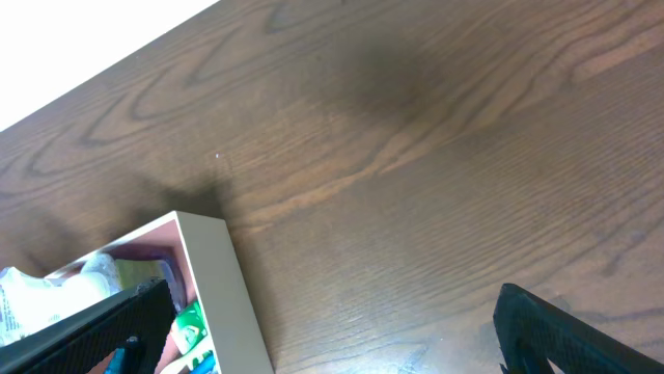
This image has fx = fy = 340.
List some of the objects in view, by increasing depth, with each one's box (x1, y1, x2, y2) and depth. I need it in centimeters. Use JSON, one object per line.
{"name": "white plastic bag", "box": [0, 267, 111, 347], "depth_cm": 27.0}
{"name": "white box", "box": [48, 211, 274, 374], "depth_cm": 34.6}
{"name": "green plastic object", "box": [171, 300, 209, 355], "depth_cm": 36.9}

